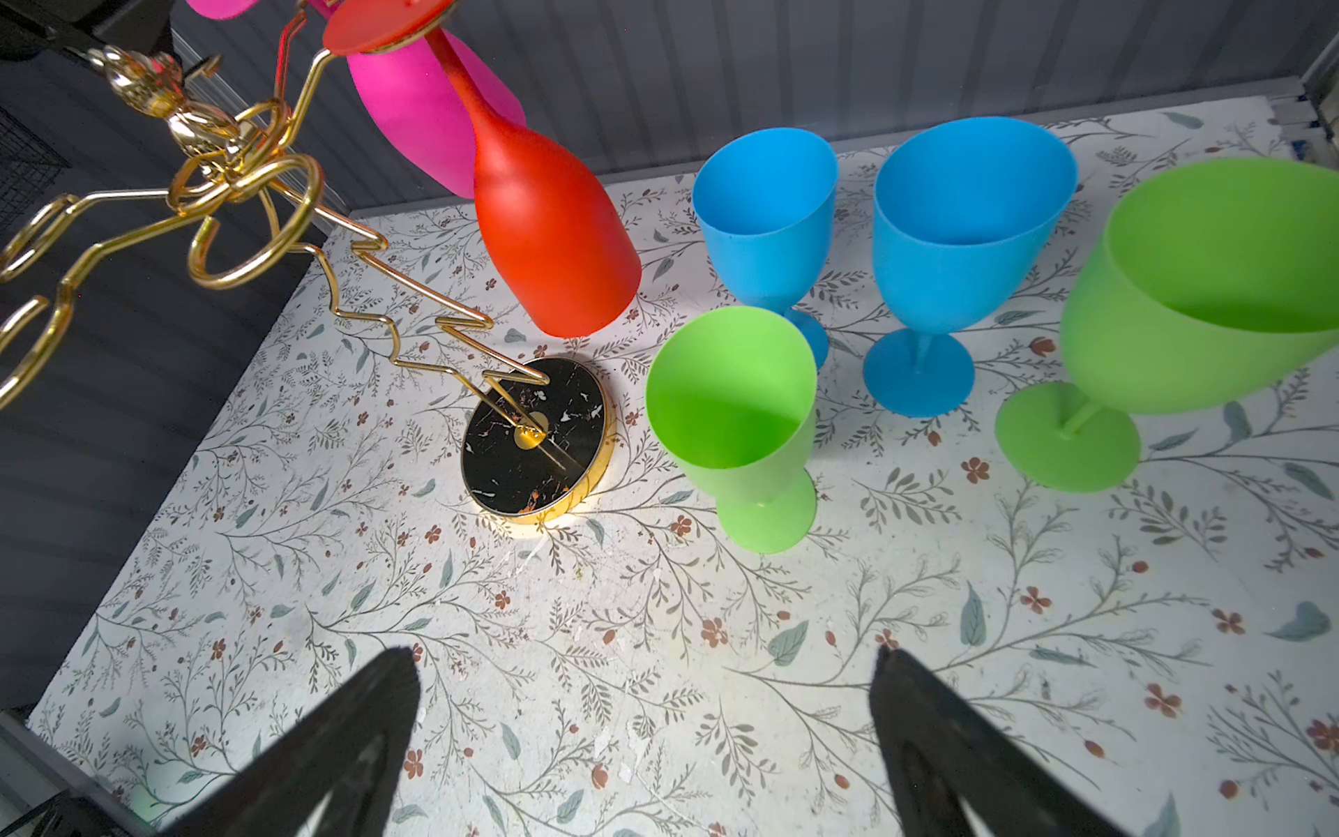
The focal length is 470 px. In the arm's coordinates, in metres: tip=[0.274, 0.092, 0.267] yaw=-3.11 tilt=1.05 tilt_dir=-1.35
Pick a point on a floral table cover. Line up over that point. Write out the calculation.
Floral table cover: pixel (644, 669)
Where the gripper would land: (764, 701)
Error right in the image ≈ -0.081 m
Error up in the image ≈ 0.020 m
Image right, in the arm's axes = (cos(yaw), sin(yaw)) = (cos(-3.11), sin(-3.11)) = (-1.000, -0.032)
Image up, in the arm's axes = (-sin(yaw), cos(yaw)) = (0.032, -1.000)
Move = error right × image right + error up × image up = -0.081 × (-1.000, -0.032) + 0.020 × (0.032, -1.000) = (0.082, -0.017) m
Target = tip + move = (0.274, 0.092) + (0.082, -0.017) = (0.356, 0.075) m
Length of the move = √(0.082² + (-0.017)²) = 0.084 m
Lined up to begin with (within 0.02 m)? 0.084 ≥ 0.02, so no
